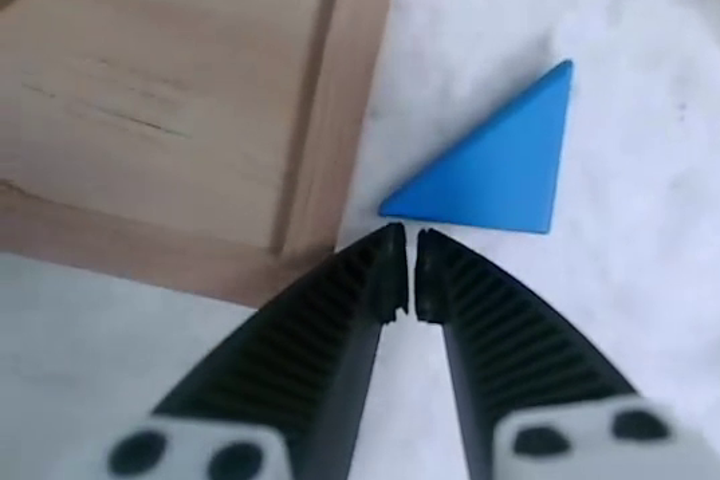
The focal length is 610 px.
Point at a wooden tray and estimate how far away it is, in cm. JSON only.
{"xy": [185, 81], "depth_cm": 13.2}
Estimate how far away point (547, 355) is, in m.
0.091
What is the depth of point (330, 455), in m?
0.086
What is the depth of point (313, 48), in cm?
12.8
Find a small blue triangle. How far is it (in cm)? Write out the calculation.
Position in the image: (492, 180)
Endpoints: (471, 133), (547, 230)
Apparent size = sqrt((547 - 471)^2 + (230 - 133)^2) = 123 px
Actual size: about 2.6 cm
Depth = focal length * actual size / apparent size = 610 * 2.6 / 123 = 12.9 cm
